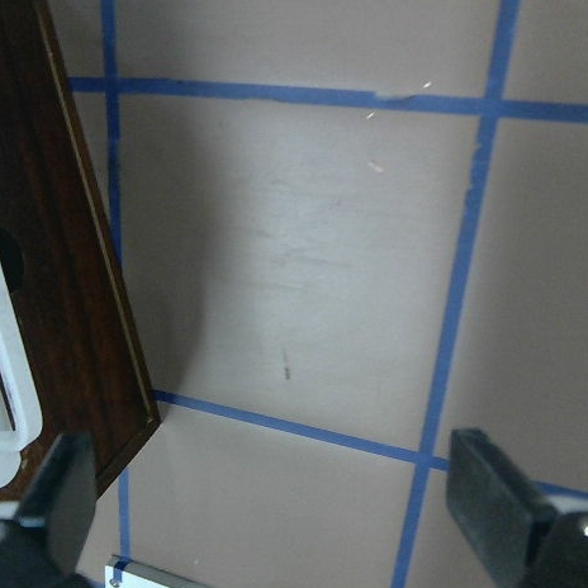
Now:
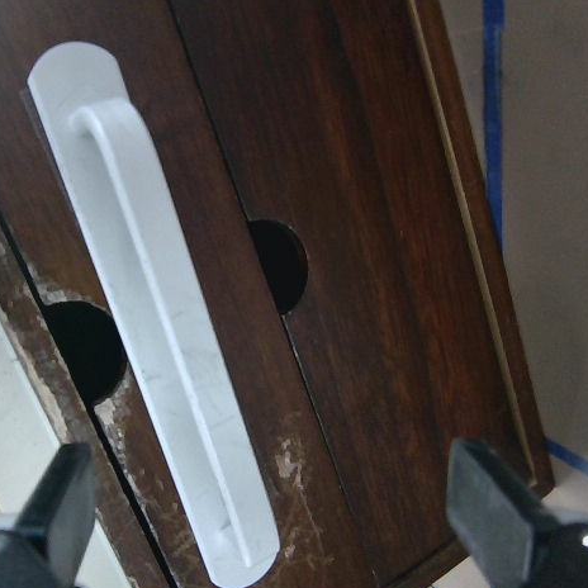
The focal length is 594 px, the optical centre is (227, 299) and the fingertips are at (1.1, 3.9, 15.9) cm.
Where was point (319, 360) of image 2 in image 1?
[34, 327]
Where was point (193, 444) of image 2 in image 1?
out of view
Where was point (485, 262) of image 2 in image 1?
[114, 276]
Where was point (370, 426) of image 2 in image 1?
[64, 375]
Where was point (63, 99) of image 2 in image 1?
out of view
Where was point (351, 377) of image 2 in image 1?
[52, 340]
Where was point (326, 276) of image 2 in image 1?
[34, 272]
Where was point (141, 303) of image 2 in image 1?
out of view
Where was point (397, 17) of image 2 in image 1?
[60, 123]
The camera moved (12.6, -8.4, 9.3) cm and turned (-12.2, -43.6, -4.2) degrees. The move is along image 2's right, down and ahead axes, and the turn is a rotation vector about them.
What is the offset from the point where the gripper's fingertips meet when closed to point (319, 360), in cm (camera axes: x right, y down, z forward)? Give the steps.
In image 1: (34, 327)
Lens distortion: small
Corrected for the turn = (34, 327) rotated by (12.2, 43.6, 4.2) degrees = (517, 194)
Disparity in x = 517 − 319 = 198 px
Pixels from centre = 517 − 227 = 290 px
Depth = (focal length × move right − pixels from centre × move ahead) / disparity = (594 × 12.6 − 290 × 9.3) / 198 = (7484.4 − 2697) / 198 = 4787.4 / 198 = 24.2 cm
Right of the camera = (x − centre x) × depth / focal length = (319 − 227) × 24.2 / 594 = 3.7 cm
Down from the camera = (y − centre y) × depth / focal length = (360 − 299) × 24.2 / 594 = 2.5 cm
Offset = (right, down, depth) − fingertips = (3.7, 2.5, 24.2) − (1.1, 3.9, 15.9) = (2.6, -1.4, 8.3) cm
Between the fingers? no
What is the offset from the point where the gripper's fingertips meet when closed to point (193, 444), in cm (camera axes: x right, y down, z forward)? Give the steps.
In image 1: out of view, so can't triangulate
Estimated depth ≈ 21.3 cm
Right of the camera = (x − centre x) × depth / focal length = (193 − 227) × 21.3 / 594 = -1.2 cm
Down from the camera = (y − centre y) × depth / focal length = (444 − 299) × 21.3 / 594 = 5.2 cm
Offset = (right, down, depth) − fingertips = (-1.2, 5.2, 21.3) − (1.1, 3.9, 15.9) = (-2.3, 1.3, 5.4) cm
Between the fingers? no
